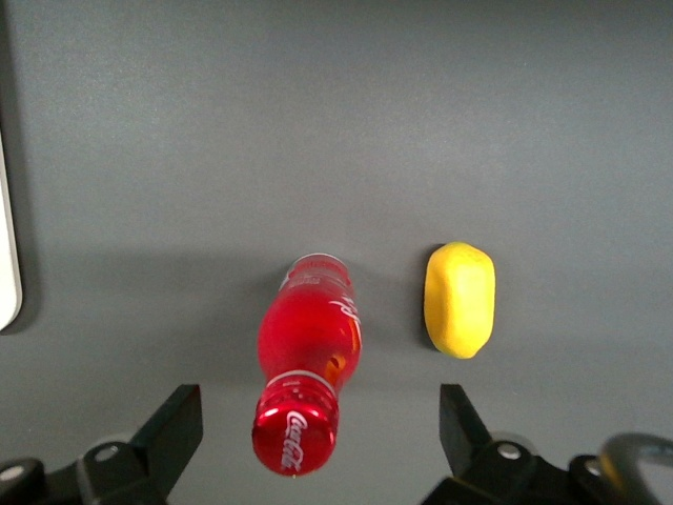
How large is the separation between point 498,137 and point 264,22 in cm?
18.1

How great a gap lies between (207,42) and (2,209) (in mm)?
186

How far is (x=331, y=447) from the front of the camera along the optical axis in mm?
127

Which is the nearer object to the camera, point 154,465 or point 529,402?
point 154,465

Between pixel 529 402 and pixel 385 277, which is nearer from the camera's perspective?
pixel 385 277

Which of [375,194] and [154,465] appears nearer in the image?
[154,465]

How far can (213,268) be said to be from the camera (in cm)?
30.1

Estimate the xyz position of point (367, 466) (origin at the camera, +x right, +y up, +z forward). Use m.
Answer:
(0.022, -0.178, 0.335)

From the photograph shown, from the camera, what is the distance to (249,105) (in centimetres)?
28.0

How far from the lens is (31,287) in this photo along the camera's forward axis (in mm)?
300

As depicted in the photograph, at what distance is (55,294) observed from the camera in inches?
11.86

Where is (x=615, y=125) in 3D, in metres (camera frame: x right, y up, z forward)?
(0.198, 0.092, 0.290)

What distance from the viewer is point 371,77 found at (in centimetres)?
27.9

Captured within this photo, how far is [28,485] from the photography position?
3.50 inches

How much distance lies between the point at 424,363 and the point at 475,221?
11.7 cm

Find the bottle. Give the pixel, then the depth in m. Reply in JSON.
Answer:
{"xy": [307, 347], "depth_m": 0.159}

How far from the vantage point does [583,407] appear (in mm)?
330

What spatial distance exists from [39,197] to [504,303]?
0.35 meters
